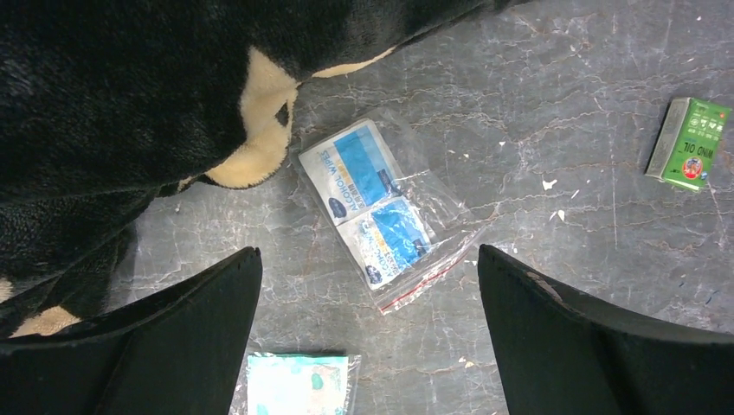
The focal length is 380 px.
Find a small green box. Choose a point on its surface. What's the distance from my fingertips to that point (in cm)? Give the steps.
Where the fingertips would meet: at (367, 255), depth ≈ 14.9 cm
Small green box: at (681, 160), depth ≈ 25.3 cm
Ahead = object depth - fingertip depth = 25.3 - 14.9 = 10.4 cm
Right of the fingertips ≈ 21.3 cm
Down from the fingertips ≈ -5.2 cm
Straight-line distance = √(ahead² + right² + down²) = √(10.4² + 21.3² + (-5.2)²) = 24.3 cm
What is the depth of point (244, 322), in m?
0.128
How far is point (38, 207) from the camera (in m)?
0.122
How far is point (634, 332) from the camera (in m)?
0.066
